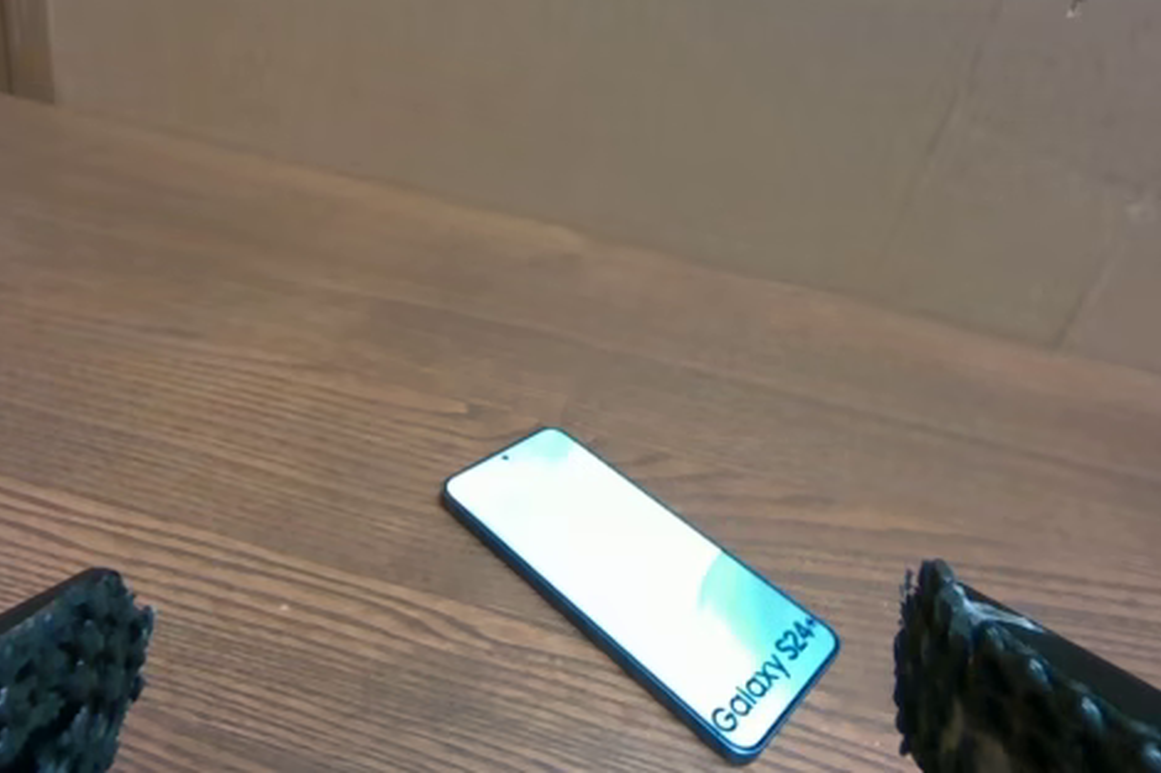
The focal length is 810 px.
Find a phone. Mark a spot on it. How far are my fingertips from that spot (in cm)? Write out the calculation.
Where the fingertips would meet: at (523, 614), depth ≈ 9.5 cm
Phone: at (717, 640), depth ≈ 29.7 cm
Forward = object depth − fingertip depth = 29.7 − 9.5 = 20.2 cm
Right of the fingertips ≈ 7.0 cm
Down from the fingertips ≈ 8.2 cm
Total distance = √(forward² + right² + down²) = √(20.2² + 7.0² + 8.2²) = 22.9 cm
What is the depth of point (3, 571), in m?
0.28
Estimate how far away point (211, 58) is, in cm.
61.4
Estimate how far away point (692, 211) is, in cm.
60.5
